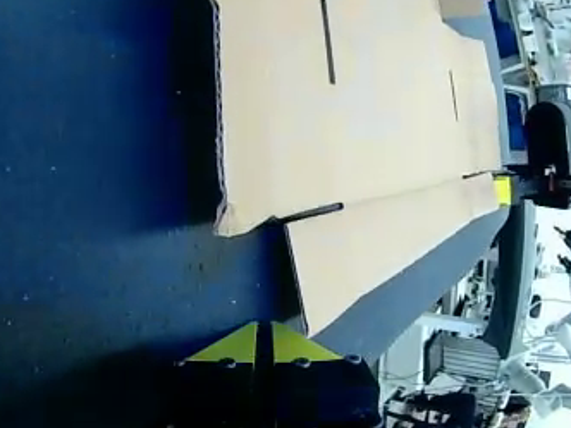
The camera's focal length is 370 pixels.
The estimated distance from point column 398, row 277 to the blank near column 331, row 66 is 0.117 meters.
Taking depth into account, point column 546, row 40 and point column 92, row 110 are 5.103 meters apart.
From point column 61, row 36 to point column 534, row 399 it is 1.965 meters.
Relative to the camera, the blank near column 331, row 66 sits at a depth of 0.131 meters.
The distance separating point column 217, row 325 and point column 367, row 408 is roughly 0.046 meters.
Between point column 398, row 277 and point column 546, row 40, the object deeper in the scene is point column 546, row 40.
